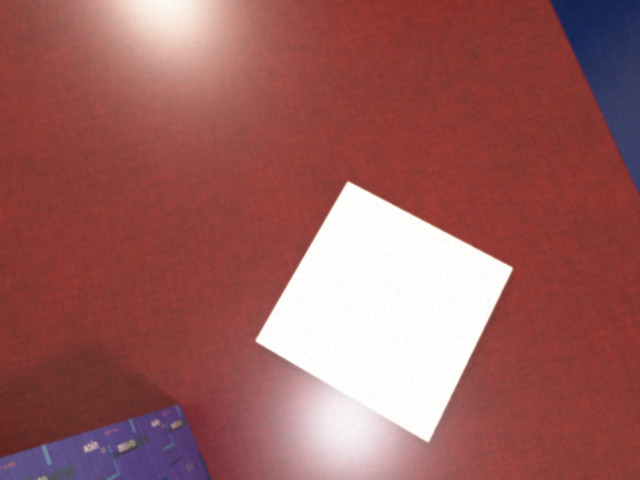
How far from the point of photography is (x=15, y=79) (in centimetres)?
28.7

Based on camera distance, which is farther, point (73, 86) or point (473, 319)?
point (73, 86)

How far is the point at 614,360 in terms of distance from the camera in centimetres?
24.7

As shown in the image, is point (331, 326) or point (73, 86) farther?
point (73, 86)

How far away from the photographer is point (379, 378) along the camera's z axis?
0.242 m

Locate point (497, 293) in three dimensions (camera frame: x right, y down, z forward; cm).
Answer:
(8.8, 2.6, 25.1)

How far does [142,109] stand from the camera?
281mm

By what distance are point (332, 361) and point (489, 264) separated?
92mm

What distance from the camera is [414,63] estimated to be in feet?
0.936

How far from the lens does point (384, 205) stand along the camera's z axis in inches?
10.31

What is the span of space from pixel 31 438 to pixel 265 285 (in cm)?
13.2

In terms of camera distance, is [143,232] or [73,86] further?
[73,86]

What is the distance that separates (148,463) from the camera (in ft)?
0.589

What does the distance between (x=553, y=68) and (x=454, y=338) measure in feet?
0.532

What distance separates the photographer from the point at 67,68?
11.34 inches

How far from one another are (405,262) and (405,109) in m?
0.087

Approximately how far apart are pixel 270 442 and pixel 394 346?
0.074 m

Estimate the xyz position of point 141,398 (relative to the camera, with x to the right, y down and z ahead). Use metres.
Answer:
(-0.086, 0.077, 0.246)

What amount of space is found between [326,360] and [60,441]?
0.431 ft

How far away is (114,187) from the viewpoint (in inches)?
10.67

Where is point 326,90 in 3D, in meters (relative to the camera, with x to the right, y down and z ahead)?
(0.004, -0.083, 0.282)
